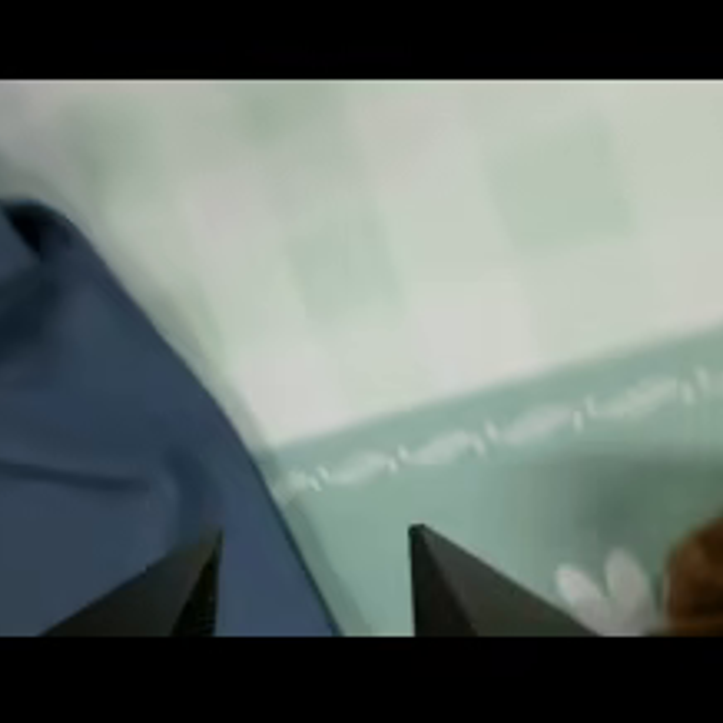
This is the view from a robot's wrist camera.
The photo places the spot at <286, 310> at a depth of 31.5 centimetres.
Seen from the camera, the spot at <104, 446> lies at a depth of 34.0 centimetres.
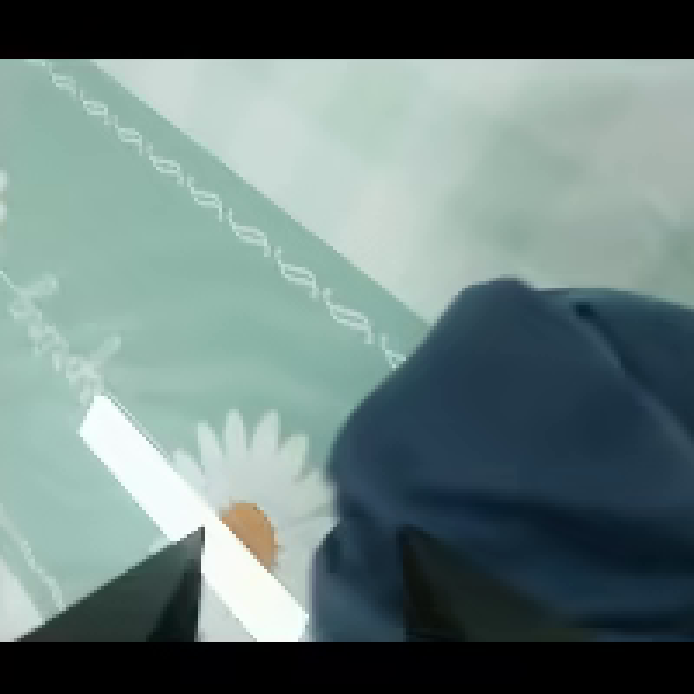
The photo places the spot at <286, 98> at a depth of 37.7 centimetres.
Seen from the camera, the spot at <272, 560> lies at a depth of 35.6 centimetres.
